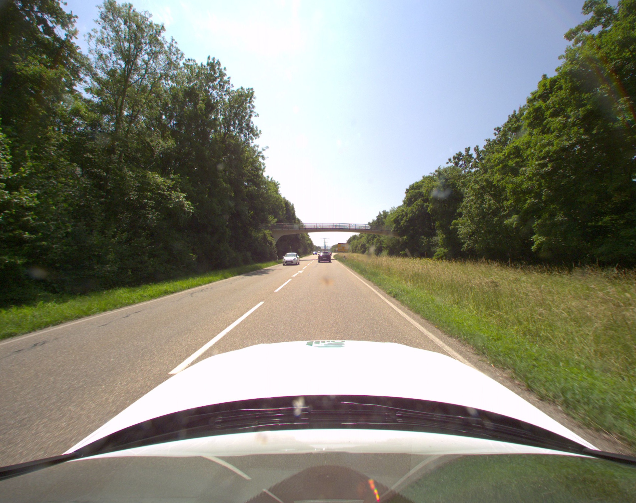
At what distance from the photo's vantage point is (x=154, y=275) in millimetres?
13786

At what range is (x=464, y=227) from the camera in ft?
84.9

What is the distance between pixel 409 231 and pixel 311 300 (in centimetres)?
3778

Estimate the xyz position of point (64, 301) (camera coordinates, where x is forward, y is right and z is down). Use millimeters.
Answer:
(7265, -7878, 1561)

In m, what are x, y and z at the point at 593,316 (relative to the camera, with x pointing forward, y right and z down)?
(3.59, 4.08, 0.99)

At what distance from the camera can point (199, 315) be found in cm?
606

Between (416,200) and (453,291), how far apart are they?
3287cm

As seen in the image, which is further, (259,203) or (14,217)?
(259,203)

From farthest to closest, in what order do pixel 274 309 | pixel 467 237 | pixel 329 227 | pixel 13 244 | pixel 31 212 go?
1. pixel 329 227
2. pixel 467 237
3. pixel 31 212
4. pixel 13 244
5. pixel 274 309

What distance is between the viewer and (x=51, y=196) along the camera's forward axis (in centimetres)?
844

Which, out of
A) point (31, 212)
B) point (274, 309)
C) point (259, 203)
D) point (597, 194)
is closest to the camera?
point (274, 309)

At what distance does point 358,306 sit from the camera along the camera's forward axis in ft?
21.7

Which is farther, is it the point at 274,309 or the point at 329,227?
the point at 329,227

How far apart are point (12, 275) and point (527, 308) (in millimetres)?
13447

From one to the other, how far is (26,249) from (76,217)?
5.48 m

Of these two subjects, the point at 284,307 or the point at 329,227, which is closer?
the point at 284,307

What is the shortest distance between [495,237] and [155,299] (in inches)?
996

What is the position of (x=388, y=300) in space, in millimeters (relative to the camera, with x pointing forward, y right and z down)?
(7477, 2069, 1545)

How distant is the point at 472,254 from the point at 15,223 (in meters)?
39.1

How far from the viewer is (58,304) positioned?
22.0 ft

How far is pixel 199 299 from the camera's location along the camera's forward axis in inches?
318

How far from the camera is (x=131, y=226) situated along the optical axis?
1525 centimetres

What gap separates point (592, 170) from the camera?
1347cm
